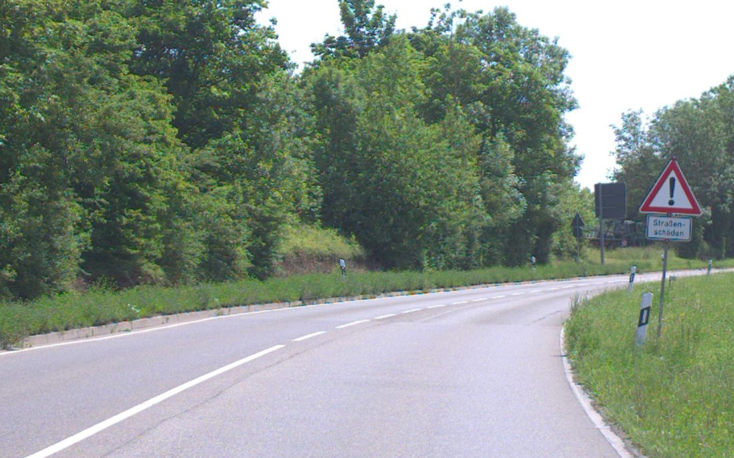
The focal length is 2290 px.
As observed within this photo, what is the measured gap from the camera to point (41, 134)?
4694 centimetres

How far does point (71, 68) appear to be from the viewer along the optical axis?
1907 inches

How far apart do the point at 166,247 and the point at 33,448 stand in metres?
46.6

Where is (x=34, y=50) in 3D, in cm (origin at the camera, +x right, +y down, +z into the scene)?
(-649, -346, 4478)

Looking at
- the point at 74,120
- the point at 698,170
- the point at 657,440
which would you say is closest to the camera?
the point at 657,440

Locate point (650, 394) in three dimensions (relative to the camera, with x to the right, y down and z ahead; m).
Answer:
(2.56, 1.49, 20.75)

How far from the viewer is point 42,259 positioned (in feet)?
158

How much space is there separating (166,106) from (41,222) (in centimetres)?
1307

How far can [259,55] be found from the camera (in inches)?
2882

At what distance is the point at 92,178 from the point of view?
5667 cm

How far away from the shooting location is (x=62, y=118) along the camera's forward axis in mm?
48588

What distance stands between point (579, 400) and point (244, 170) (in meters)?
52.6

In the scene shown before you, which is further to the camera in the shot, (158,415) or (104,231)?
(104,231)

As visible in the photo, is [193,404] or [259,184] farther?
[259,184]

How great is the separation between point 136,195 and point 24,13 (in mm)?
15177

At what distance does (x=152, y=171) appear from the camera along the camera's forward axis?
2302 inches

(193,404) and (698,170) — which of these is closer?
(193,404)

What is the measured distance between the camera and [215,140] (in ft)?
237

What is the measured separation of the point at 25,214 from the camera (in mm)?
46004

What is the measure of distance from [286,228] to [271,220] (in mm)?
612

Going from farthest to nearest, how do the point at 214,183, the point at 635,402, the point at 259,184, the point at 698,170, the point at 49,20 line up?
the point at 259,184 → the point at 214,183 → the point at 49,20 → the point at 698,170 → the point at 635,402

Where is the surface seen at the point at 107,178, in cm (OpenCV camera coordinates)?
(-643, -124, 5676)

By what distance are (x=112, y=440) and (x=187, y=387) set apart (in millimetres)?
5919
